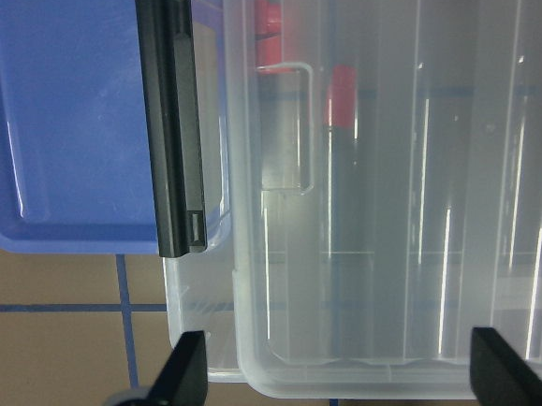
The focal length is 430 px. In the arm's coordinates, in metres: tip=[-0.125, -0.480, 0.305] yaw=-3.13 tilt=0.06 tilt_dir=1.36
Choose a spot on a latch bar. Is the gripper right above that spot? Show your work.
Latch bar: at (172, 125)
Going straight down, the gripper lands at: (319, 186)
Error right in the image ≈ -0.098 m
Error up in the image ≈ 0.074 m
Image right, in the arm's axes = (cos(yaw), sin(yaw)) = (cos(-3.13), sin(-3.13)) = (-1.000, -0.012)
Image up, in the arm's axes = (-sin(yaw), cos(yaw)) = (0.012, -1.000)
Move = error right * image right + error up * image up = -0.098 * (-1.000, -0.012) + 0.074 * (0.012, -1.000) = (0.099, -0.073) m
Target = tip + move = (-0.125, -0.480) + (0.099, -0.073) = (-0.026, -0.553) m
Distance to move = sqrt(0.099^2 + (-0.073)^2) = 0.123 m
Lined up (within 0.02 m)? 0.123 >= 0.02, so no
